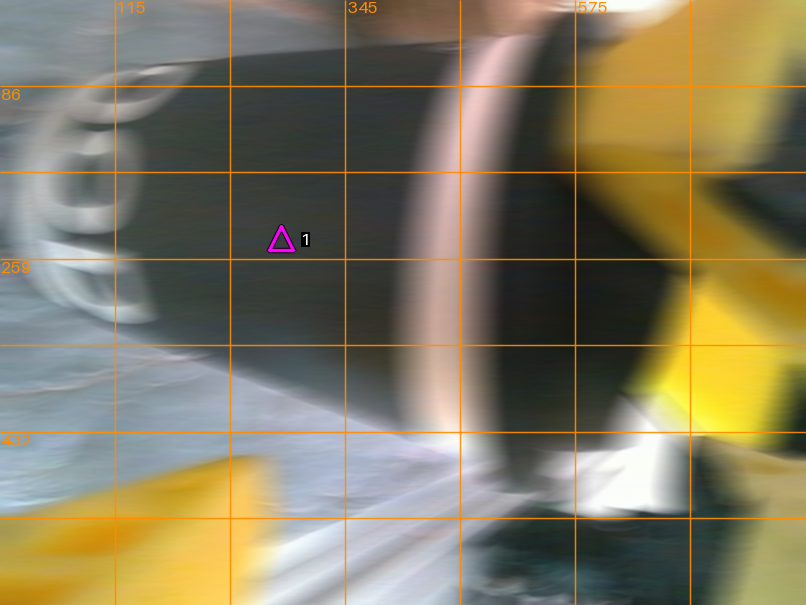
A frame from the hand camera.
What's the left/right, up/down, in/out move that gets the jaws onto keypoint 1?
0.028 m left, then 0.037 m up, then 0.008 m forward

